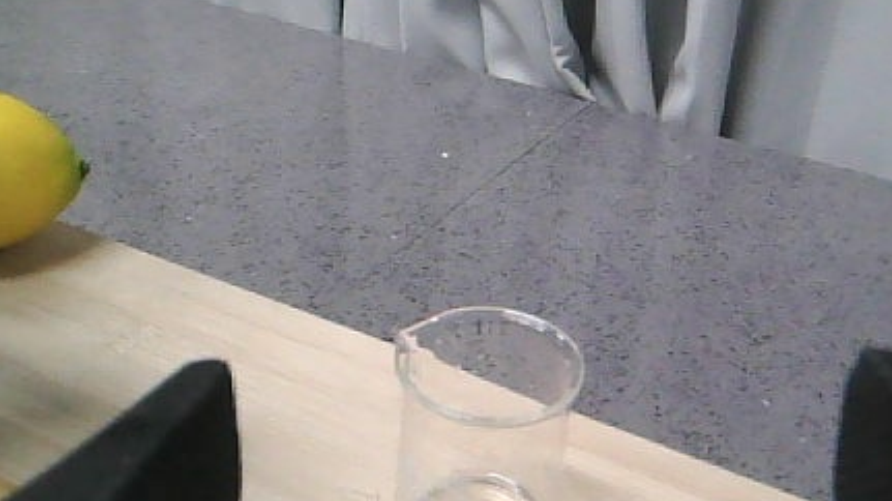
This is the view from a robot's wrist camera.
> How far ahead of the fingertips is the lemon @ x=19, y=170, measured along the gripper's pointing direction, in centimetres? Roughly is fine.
25 cm
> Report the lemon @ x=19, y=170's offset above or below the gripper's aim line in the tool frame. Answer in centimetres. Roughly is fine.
7 cm down
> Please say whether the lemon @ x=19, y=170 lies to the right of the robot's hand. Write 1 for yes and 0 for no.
0
